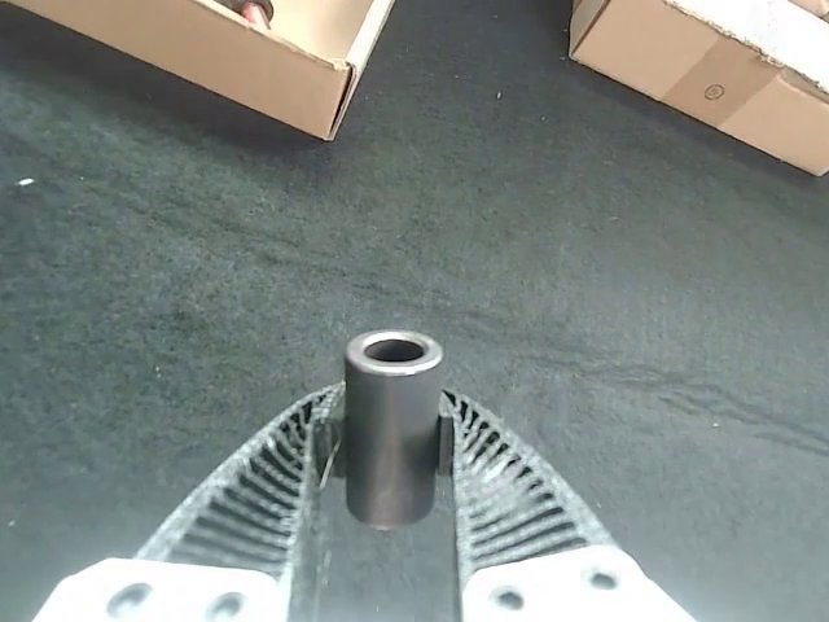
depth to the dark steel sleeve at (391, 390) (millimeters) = 111
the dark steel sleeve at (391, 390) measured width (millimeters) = 19
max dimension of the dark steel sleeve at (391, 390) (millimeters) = 42
